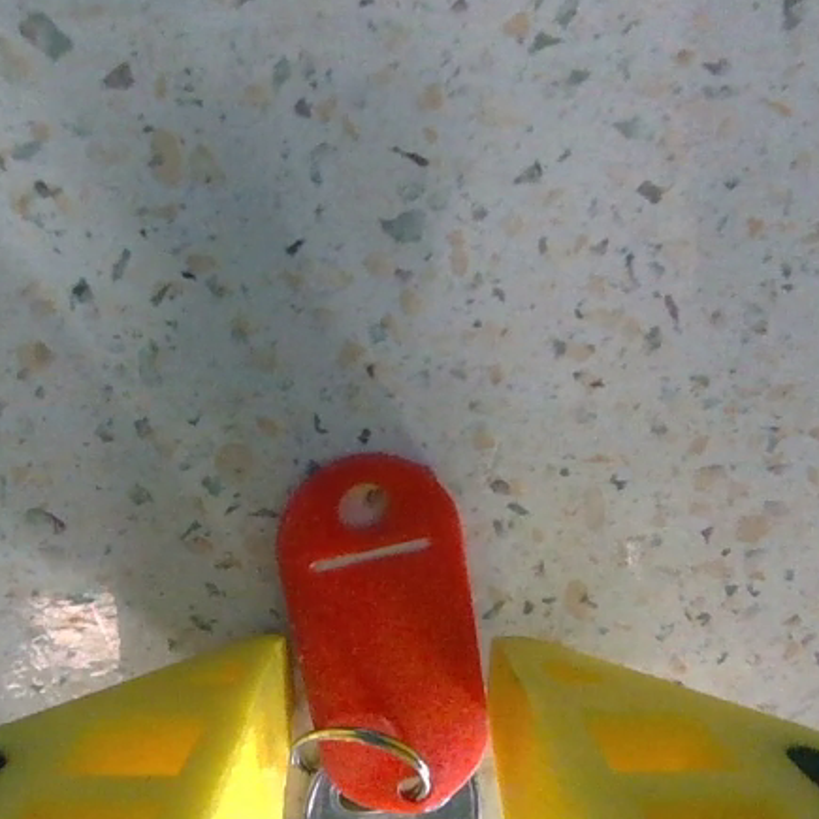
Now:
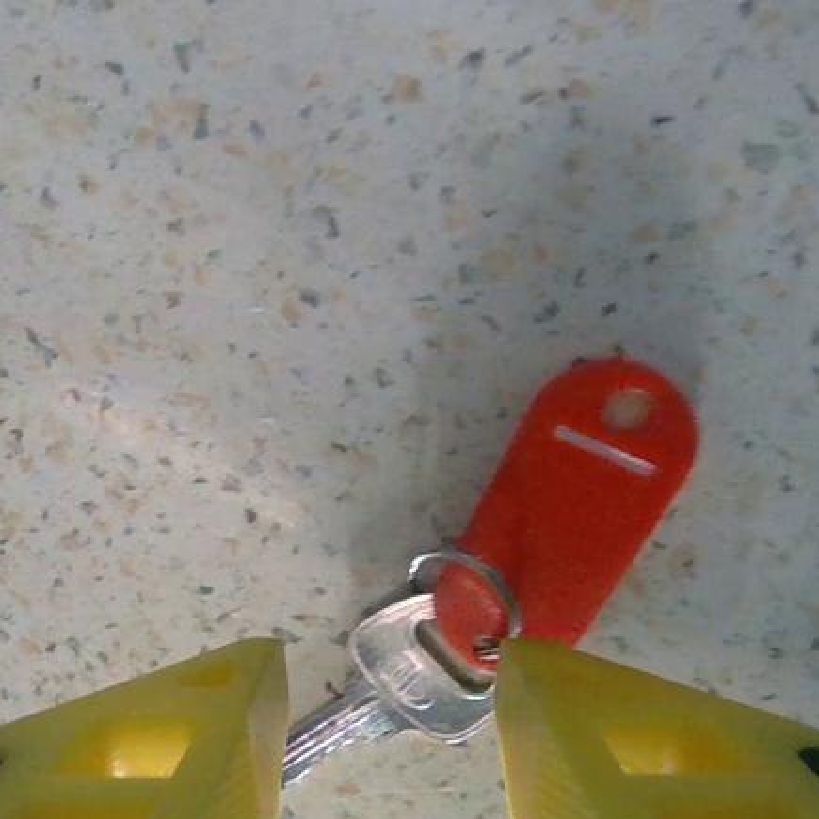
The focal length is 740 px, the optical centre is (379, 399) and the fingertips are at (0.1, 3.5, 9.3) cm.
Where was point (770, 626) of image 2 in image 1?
[685, 600]
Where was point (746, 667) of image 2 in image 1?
[689, 645]
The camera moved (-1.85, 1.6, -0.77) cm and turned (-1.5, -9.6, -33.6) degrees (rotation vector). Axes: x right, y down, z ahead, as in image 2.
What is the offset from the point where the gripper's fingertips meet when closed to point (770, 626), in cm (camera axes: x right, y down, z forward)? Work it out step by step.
Match in image 1: (685, 600)
Lens distortion: small
With the camera's turn undone = (685, 600) rotated by (1.5, 9.6, 33.6) degrees = (657, 774)
Shift in y = 774 - 626 = 148 px
Pixels from centre = 774 - 399 = 375 px
Depth = (focal length * move down - pixels from centre * move ahead) / shift = (740 * 1.6 - 375 * (-0.77)) / 148 = (1184 - (-288.75)) / 148 = 1472.75 / 148 = 10.0 cm
Right of the camera = (x - centre x) * depth / focal length = (770 - 379) * 10.0 / 740 = 5.3 cm
Down from the camera = (y - centre y) * depth / focal length = (626 - 399) * 10.0 / 740 = 3.1 cm
From the fingertips = (right, down, depth) - fingertips = (5.3, 3.1, 10.0) - (0.1, 3.5, 9.3) = (5.2, -0.4, 0.7) cm
Between the fingers? no
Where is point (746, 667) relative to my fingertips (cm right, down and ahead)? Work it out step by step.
Match in image 1: (689, 645)
Lens distortion: small
With the camera's turn undone = (689, 645) rotated by (1.5, 9.6, 33.6) degrees = (634, 814)
Shift in y = 814 - 667 = 147 px
Pixels from centre = 814 - 399 = 415 px
Depth = (focal length * move down - pixels from centre * move ahead) / shift = (740 * 1.6 - 415 * (-0.77)) / 147 = (1184 - (-319.55)) / 147 = 1503.55 / 147 = 10.2 cm
Right of the camera = (x - centre x) * depth / focal length = (746 - 379) * 10.2 / 740 = 5.1 cm
Down from the camera = (y - centre y) * depth / focal length = (667 - 399) * 10.2 / 740 = 3.7 cm
From the fingertips = (right, down, depth) - fingertips = (5.1, 3.7, 10.2) - (0.1, 3.5, 9.3) = (5.0, 0.2, 0.9) cm
Between the fingers? maybe
